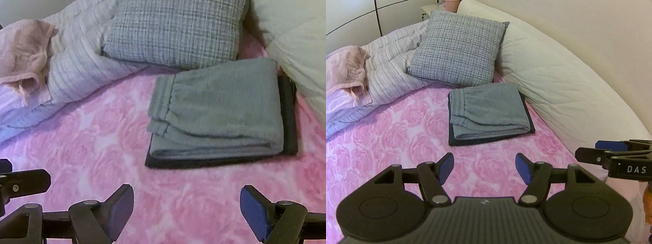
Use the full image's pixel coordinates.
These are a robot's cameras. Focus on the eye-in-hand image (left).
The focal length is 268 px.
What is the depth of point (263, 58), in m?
0.61
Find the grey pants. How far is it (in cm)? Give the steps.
Position in the image: (215, 108)
Opposite edges: (149, 115), (280, 105)
Apparent size = √((280 - 149)² + (115 - 105)²) = 131 px
Real size ≈ 29.1 cm
Depth = focal length · real size / apparent size = 268 · 29.1 / 131 = 59.5 cm
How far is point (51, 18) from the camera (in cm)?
109.2
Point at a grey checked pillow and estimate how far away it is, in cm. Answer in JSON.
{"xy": [184, 8], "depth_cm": 66.2}
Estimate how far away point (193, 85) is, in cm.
62.0
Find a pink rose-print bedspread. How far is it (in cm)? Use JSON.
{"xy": [80, 151], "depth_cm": 71.1}
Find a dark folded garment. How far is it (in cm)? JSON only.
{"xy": [289, 114], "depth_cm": 54.7}
